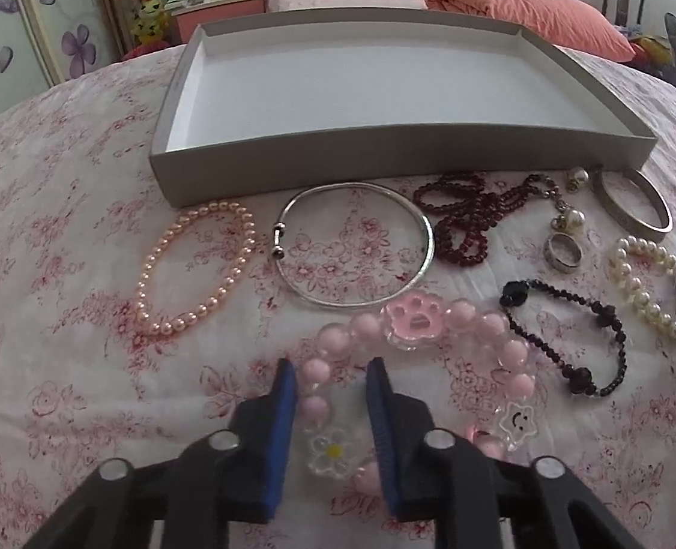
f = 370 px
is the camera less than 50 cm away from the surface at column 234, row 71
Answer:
yes
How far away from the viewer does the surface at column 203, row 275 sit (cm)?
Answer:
15.1 cm
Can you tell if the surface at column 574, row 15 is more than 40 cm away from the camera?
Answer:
yes
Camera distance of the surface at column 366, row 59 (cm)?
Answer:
26.4 cm
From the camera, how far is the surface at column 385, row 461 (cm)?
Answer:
7.3 cm
